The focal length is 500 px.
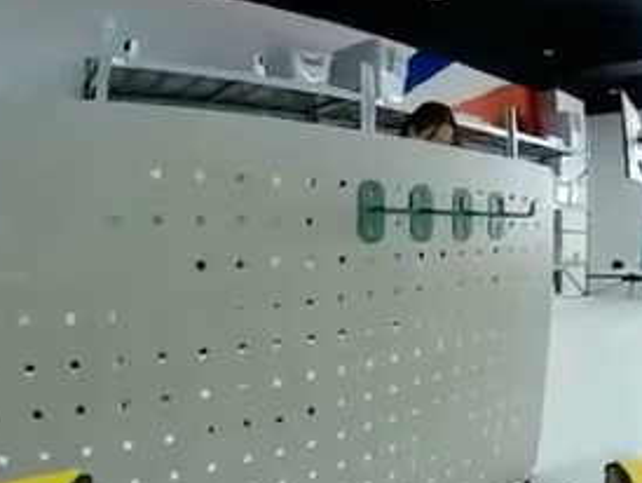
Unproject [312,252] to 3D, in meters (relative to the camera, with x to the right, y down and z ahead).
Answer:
(-0.005, 0.007, 0.327)

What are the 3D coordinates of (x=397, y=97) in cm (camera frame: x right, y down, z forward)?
(50.4, -96.7, 320.8)

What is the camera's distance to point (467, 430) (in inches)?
17.02

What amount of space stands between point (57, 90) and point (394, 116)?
2.10 m

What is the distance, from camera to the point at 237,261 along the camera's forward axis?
0.30 meters

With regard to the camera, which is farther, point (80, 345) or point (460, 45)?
point (460, 45)

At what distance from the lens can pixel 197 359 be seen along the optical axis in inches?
11.12

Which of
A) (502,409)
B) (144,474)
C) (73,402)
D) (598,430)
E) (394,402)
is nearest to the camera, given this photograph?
(73,402)

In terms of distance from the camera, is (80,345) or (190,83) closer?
(80,345)

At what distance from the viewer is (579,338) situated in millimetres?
1201

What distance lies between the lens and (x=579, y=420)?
670 mm

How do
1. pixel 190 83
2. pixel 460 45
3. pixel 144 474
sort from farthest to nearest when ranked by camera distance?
pixel 460 45 > pixel 190 83 > pixel 144 474

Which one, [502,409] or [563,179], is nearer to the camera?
[502,409]

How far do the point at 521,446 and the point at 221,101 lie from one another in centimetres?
265.7

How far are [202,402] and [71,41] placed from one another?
2.73 m

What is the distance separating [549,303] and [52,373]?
1.596 ft

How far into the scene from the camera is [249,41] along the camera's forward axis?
2979 mm

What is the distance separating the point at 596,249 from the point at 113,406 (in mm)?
5378

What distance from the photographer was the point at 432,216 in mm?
392

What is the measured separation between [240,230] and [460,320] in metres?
0.22

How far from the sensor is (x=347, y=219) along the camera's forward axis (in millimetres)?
344

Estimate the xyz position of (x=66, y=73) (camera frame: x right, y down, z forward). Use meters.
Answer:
(-1.394, -0.908, 2.346)

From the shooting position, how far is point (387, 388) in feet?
1.21
